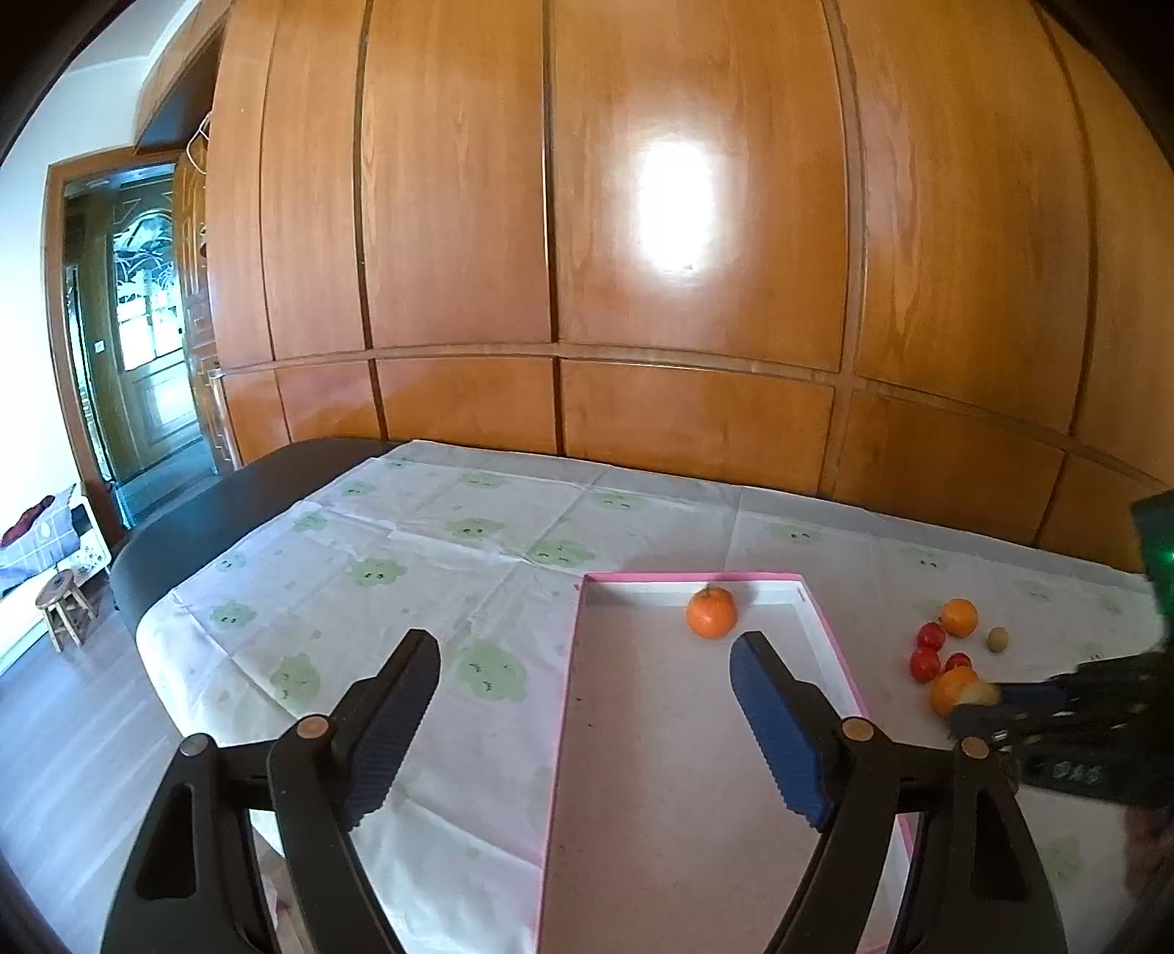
> Working leftmost-first in the camera view, which should be grasped before the other, the orange @ (947, 687) or the small round fruit @ (711, 614)?
the small round fruit
> Suppose the small round fruit @ (711, 614) leans over sideways onto the orange @ (947, 687). Which side of the small round fruit @ (711, 614) should be propped, right or left, camera's view?
right
